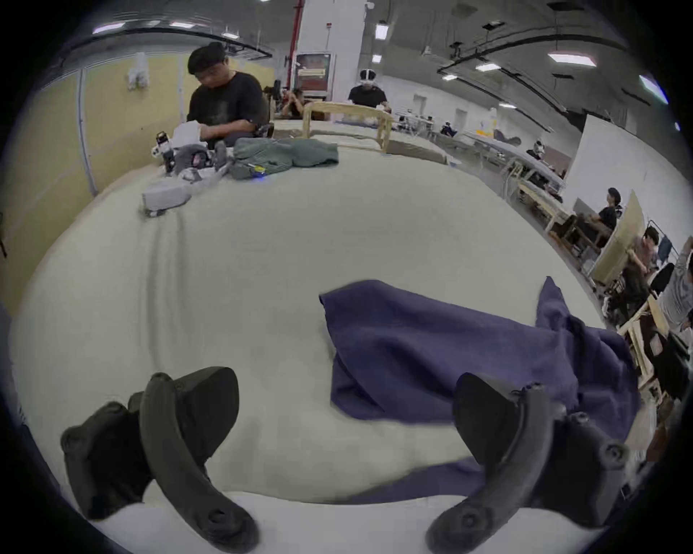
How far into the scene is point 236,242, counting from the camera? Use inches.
around 9.6 in
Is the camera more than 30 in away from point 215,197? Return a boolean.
false
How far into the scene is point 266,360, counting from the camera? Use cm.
around 14.6 cm
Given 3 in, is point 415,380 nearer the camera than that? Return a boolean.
false
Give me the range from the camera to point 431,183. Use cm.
around 53.3 cm
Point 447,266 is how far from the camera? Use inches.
around 10.3 in
